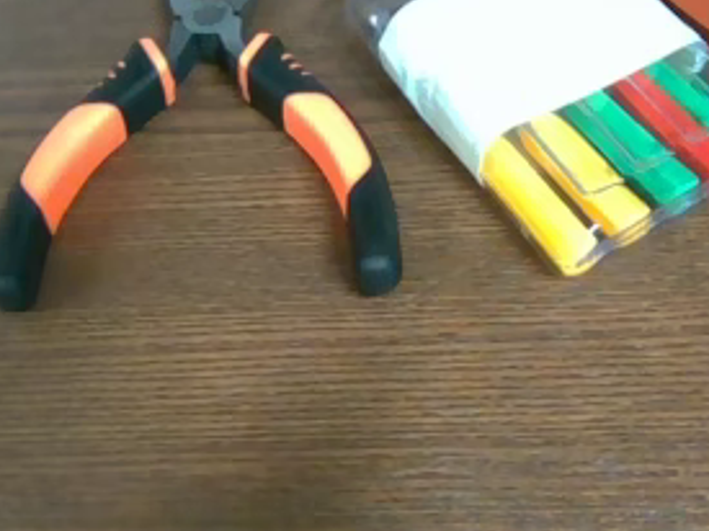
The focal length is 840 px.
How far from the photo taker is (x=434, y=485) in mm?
193

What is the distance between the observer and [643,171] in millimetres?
218

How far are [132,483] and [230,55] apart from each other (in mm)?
131

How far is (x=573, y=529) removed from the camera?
18.7cm

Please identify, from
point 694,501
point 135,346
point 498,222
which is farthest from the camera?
point 498,222

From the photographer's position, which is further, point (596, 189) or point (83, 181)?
point (83, 181)

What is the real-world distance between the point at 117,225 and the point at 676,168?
15.0 cm

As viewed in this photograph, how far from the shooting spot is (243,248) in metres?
0.228

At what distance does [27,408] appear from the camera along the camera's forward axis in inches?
7.96

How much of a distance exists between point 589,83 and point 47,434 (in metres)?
0.164

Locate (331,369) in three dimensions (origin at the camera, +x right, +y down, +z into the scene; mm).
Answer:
(-6, 26, 208)

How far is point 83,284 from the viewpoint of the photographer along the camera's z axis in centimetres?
22.2

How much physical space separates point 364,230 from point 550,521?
8.3 cm

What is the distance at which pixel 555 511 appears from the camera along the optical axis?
18.9cm

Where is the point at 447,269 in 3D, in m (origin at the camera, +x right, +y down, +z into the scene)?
(0.024, 0.001, 0.225)

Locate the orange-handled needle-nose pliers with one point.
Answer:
[207, 24]

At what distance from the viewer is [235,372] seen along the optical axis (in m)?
0.208

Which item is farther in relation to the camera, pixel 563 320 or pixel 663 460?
pixel 563 320
